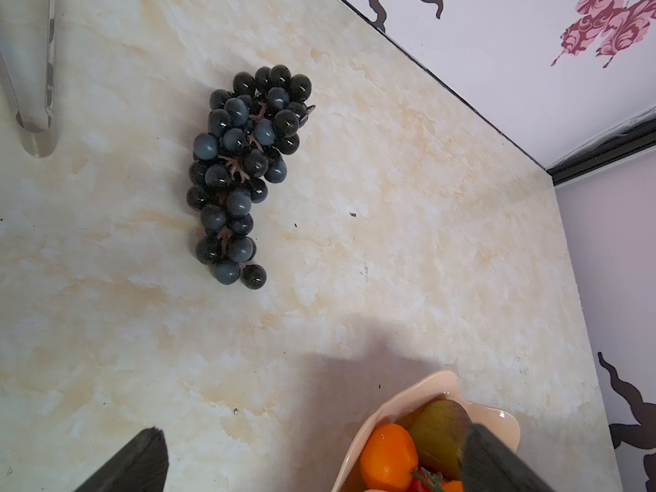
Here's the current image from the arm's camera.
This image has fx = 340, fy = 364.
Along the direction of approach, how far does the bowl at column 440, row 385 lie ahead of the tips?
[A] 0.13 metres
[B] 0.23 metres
A
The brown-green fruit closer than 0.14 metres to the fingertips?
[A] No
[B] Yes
A
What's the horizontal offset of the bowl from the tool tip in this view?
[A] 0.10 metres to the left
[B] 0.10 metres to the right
B
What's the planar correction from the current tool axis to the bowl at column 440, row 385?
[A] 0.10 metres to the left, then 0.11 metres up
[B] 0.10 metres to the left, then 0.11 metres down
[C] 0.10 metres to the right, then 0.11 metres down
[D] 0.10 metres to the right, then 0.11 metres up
C
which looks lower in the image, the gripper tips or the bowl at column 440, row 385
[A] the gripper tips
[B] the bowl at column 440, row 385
A
